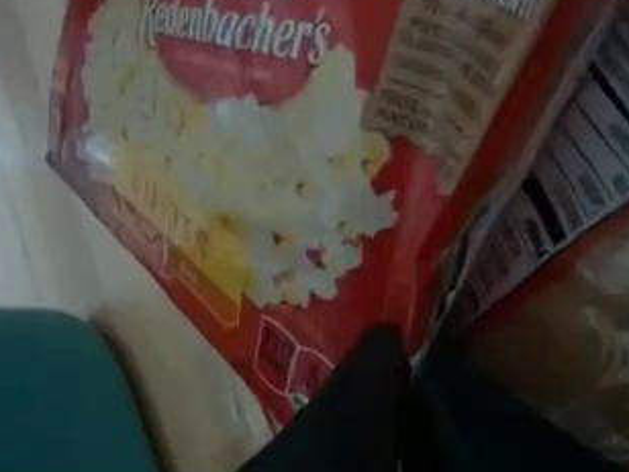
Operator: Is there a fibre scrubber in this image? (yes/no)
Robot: no
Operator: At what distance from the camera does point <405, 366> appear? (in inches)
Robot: 3.4 in
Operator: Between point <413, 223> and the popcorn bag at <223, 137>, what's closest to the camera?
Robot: point <413, 223>
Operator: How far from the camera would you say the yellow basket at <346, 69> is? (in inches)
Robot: I can't answer that: there isn't a yellow basket in the photo.
